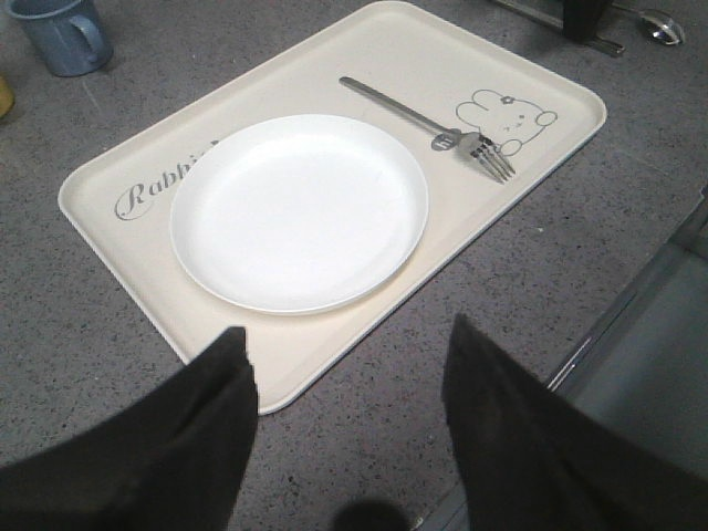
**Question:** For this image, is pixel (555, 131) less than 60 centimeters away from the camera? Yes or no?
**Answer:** yes

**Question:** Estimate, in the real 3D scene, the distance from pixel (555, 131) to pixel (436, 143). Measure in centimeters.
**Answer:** Just about 9.5 centimeters.

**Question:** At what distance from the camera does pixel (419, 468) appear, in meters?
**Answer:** I'd estimate 0.290 meters.

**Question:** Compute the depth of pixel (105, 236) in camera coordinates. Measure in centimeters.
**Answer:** Around 40.2 centimeters.

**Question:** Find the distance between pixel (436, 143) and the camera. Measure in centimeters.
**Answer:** I'd estimate 43.7 centimeters.

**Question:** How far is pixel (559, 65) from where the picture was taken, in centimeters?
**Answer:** 48.5 centimeters or so.

